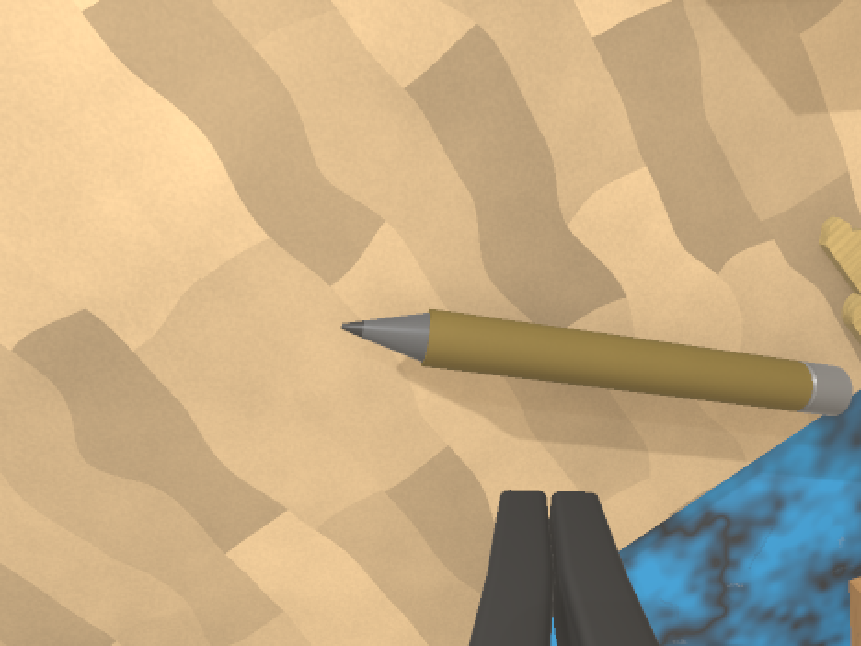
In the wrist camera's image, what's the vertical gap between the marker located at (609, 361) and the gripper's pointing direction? 0.021 metres up.
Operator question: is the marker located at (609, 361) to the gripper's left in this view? No.
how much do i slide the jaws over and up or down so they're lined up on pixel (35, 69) 0.087 metres to the left / 0.075 metres up.
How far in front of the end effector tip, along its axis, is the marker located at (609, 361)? Around 0.023 metres.
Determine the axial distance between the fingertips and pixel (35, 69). Around 0.024 metres.
